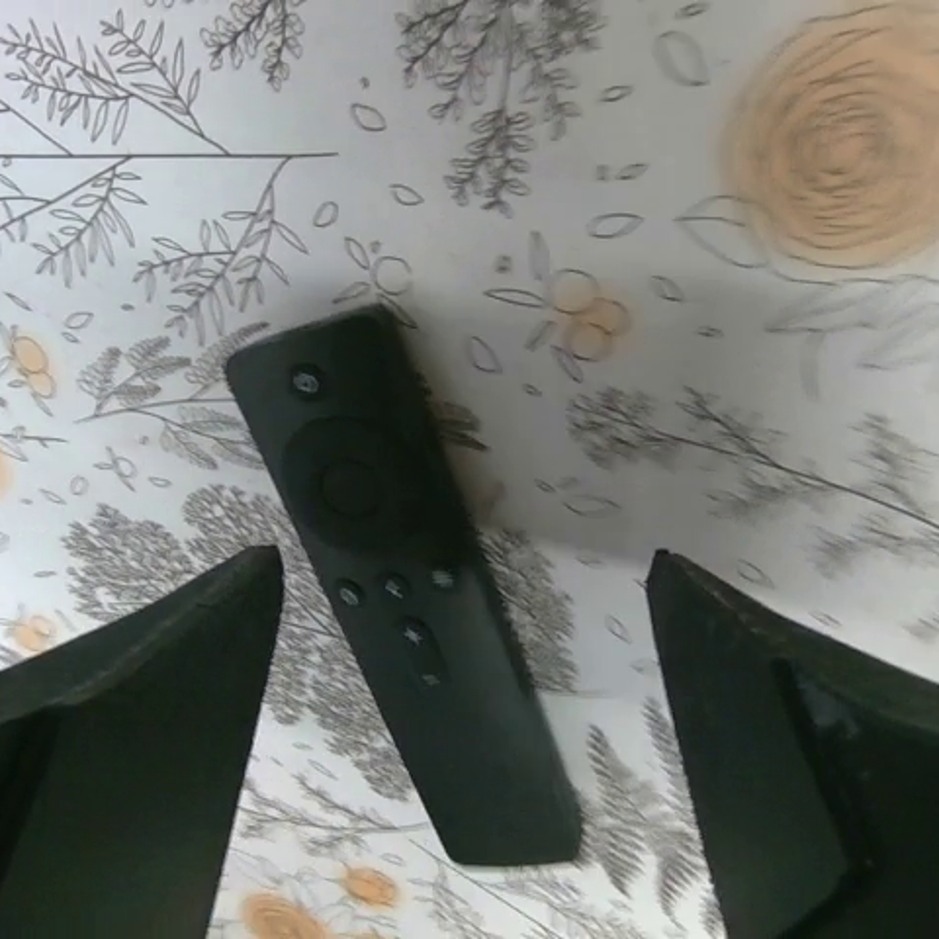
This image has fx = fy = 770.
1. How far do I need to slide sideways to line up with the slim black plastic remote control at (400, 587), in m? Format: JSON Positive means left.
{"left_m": 0.015}
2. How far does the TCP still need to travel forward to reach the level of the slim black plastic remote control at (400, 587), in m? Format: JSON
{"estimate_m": 0.009}
